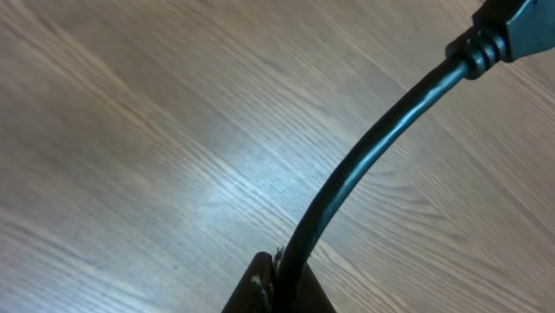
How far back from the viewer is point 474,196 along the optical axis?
47.5 cm

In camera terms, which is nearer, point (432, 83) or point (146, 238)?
point (432, 83)

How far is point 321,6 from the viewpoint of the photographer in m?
0.41

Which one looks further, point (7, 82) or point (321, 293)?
point (7, 82)

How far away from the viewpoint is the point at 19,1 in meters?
0.34

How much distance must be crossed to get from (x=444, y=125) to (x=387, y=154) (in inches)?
3.59

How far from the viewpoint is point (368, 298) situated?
446 millimetres

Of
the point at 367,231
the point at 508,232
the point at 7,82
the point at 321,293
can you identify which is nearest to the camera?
the point at 321,293

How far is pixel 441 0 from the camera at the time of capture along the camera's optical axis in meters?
0.45

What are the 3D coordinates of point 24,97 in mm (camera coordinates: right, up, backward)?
(-246, 57, -346)

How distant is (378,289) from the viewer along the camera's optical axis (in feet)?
1.47

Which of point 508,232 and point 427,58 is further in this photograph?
point 508,232

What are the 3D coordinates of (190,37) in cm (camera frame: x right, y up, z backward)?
(-9.2, 12.7, -37.8)

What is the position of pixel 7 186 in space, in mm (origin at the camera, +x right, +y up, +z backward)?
(-262, -29, -348)

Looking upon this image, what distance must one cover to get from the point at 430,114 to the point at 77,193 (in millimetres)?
420

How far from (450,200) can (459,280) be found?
0.11 metres

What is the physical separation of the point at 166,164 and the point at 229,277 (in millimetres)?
144

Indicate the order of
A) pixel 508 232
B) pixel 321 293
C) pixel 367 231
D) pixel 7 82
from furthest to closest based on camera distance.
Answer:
pixel 508 232 → pixel 367 231 → pixel 7 82 → pixel 321 293

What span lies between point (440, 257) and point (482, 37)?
1.471 feet

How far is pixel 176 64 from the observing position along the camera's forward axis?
0.38m

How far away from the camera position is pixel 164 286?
1.272 ft

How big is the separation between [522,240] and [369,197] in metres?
0.25

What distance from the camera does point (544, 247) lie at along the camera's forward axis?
20.02 inches
